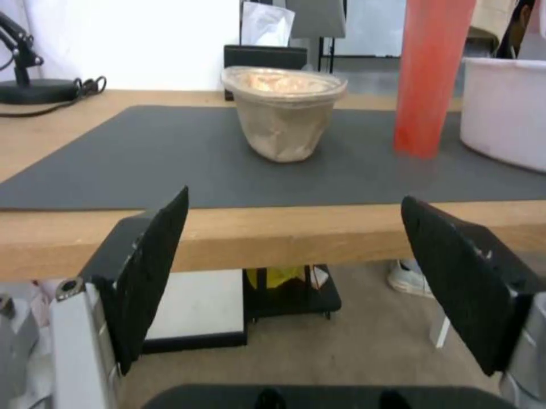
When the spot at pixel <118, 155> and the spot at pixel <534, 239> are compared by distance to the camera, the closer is the spot at pixel <534, 239>.
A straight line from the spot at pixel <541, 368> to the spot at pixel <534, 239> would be 9 inches long.
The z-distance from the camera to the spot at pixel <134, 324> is 3 inches.
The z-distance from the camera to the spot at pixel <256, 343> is 43 inches.
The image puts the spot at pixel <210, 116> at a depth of 20 inches.
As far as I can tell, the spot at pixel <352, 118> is 21 inches from the camera.
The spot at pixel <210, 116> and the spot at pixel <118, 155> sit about 8 inches from each other.
